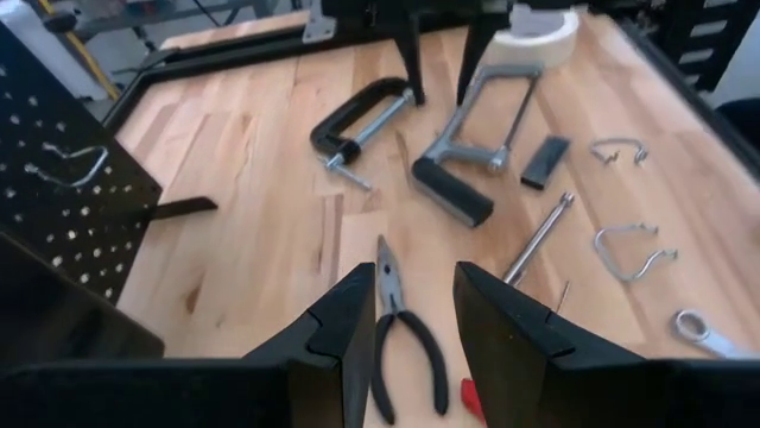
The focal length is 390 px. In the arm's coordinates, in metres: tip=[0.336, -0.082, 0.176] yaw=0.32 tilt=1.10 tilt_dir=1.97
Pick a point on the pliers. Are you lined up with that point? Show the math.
Pliers: at (426, 340)
Going straight down, the gripper lands: below the picture
Error right in the picture: about -0.008 m
Error up in the picture: about 0.066 m
Picture right, in the arm's axes = (cos(yaw), sin(yaw)) = (cos(0.32), sin(0.32)) = (0.949, 0.315)
Picture up, in the arm's axes = (-sin(yaw), cos(yaw)) = (-0.315, 0.949)
Move = error right * picture right + error up * picture up = -0.008 * (0.949, 0.315) + 0.066 * (-0.315, 0.949) = (-0.028, 0.060) m
Target = tip + move = (0.336, -0.082) + (-0.028, 0.060) = (0.308, -0.022) m
Length of the move = sqrt((-0.028)^2 + 0.060^2) = 0.066 m
Lined up (within 0.02 m)? 0.066 >= 0.02, so no
